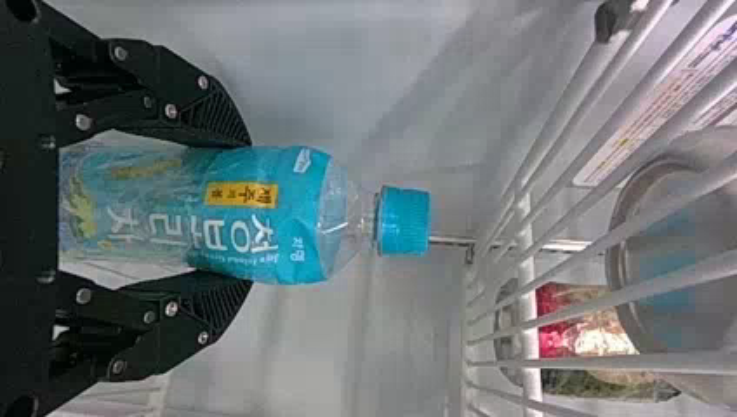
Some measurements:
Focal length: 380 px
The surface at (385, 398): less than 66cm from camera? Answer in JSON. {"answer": true}
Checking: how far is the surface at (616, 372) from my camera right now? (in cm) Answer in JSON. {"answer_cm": 20.0}
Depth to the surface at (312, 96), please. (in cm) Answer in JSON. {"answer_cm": 18.6}
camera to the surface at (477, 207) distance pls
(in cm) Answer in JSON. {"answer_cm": 29.6}
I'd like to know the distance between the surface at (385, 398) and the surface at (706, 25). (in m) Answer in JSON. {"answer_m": 0.359}
